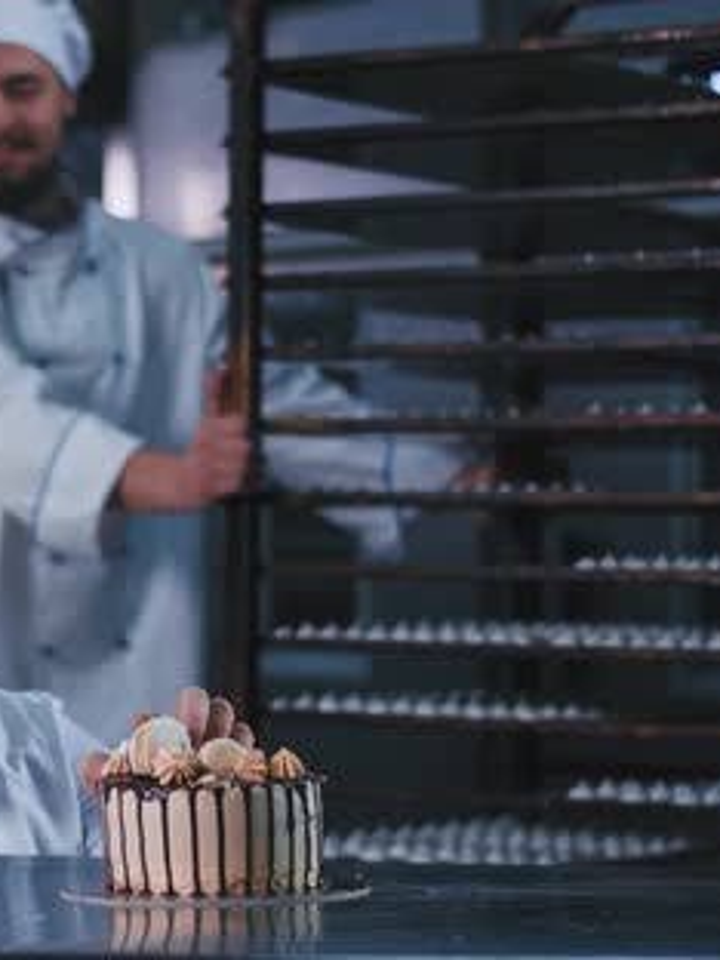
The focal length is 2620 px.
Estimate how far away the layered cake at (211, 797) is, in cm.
187.3
